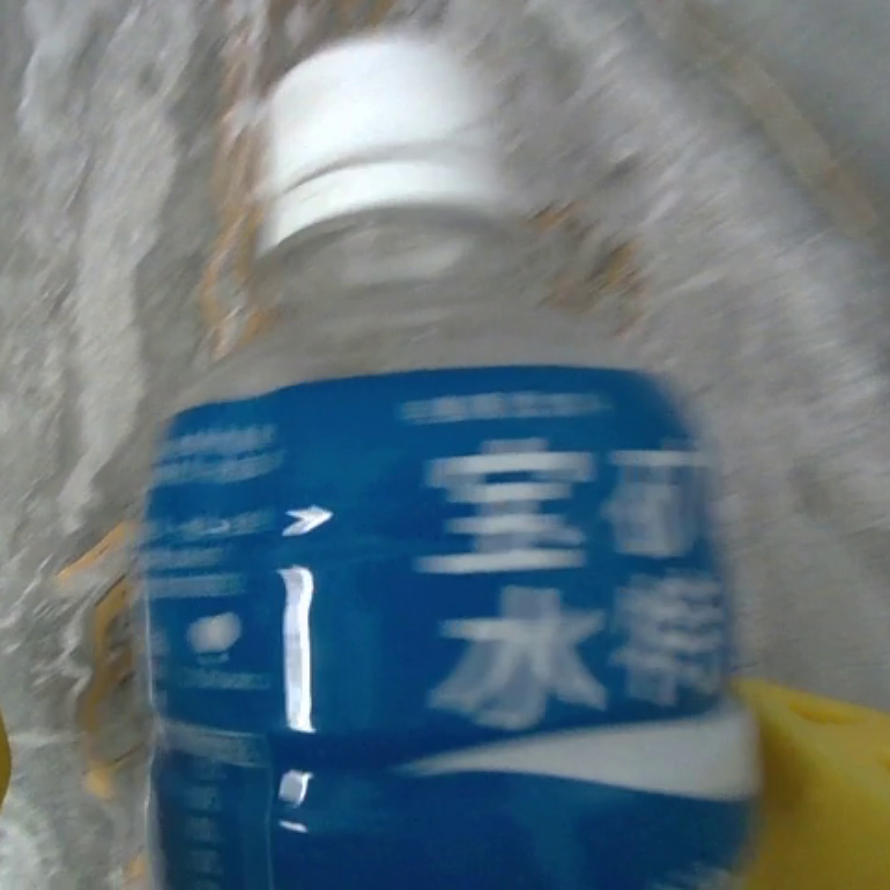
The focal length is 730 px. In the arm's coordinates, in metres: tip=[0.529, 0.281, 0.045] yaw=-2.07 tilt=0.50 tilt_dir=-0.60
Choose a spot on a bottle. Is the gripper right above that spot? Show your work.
Bottle: pixel (449, 612)
Going straight down, the gripper lands at: (348, 719)
Gap right in the image ≈ 0.006 m
Gap up in the image ≈ 0.019 m
Image right, in the arm's axes = (cos(yaw), sin(yaw)) = (cos(-2.07), sin(-2.07)) = (-0.479, -0.878)
Image up, in the arm's axes = (-sin(yaw), cos(yaw)) = (0.878, -0.479)
Move = gap right × image right + gap up × image up = 0.006 × (-0.479, -0.878) + 0.019 × (0.878, -0.479) = (0.014, -0.014) m
Target = tip + move = (0.529, 0.281) + (0.014, -0.014) = (0.543, 0.267) m
Distance to move = √(0.014² + (-0.014)²) = 0.01980 m
Lined up (within 0.02 m)? 0.01980 < 0.02, so yes
